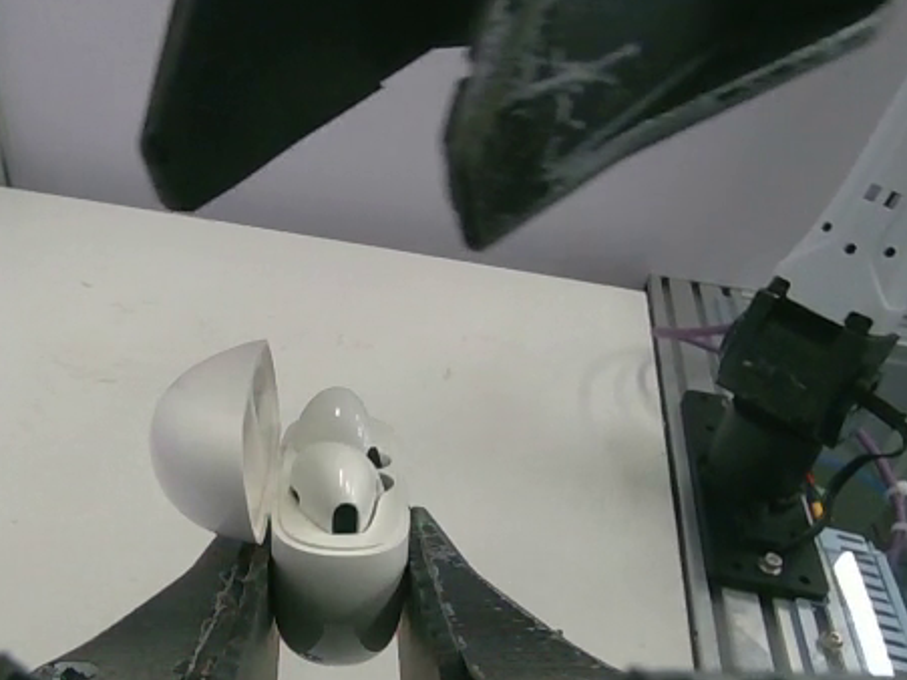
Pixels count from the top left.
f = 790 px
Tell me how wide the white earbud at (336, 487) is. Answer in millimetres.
approximately 14 millimetres

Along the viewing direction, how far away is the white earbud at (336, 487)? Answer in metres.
approximately 0.113 metres

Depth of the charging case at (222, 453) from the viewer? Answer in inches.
approximately 4.3 inches

